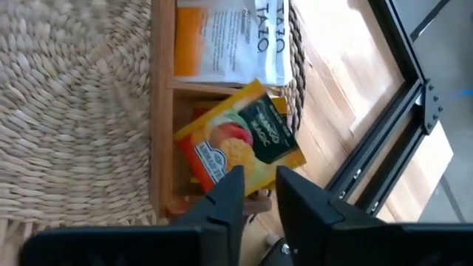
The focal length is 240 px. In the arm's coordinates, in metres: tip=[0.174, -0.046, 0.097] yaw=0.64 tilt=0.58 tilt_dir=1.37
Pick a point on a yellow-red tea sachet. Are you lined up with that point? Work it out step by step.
Yellow-red tea sachet: at (243, 140)
Spot straight below the gripper: (219, 162)
Offset right in the picture ≈ 0.014 m
Offset up in the picture ≈ 0.015 m
Picture right, in the arm's axes = (cos(yaw), sin(yaw)) = (cos(0.64), sin(0.64)) = (0.802, 0.597)
Picture up, in the arm's axes = (-sin(yaw), cos(yaw)) = (-0.597, 0.802)
Move = offset right · picture right + offset up · picture up = 0.014 · (0.802, 0.597) + 0.015 · (-0.597, 0.802) = (0.002, 0.020) m
New position = tip + move = (0.174, -0.046) + (0.002, 0.020) = (0.176, -0.026) m
Length of the move = √(0.002² + 0.020²) = 0.02010 m
Lined up (within 0.02 m)? 0.02010 ≥ 0.02, so no
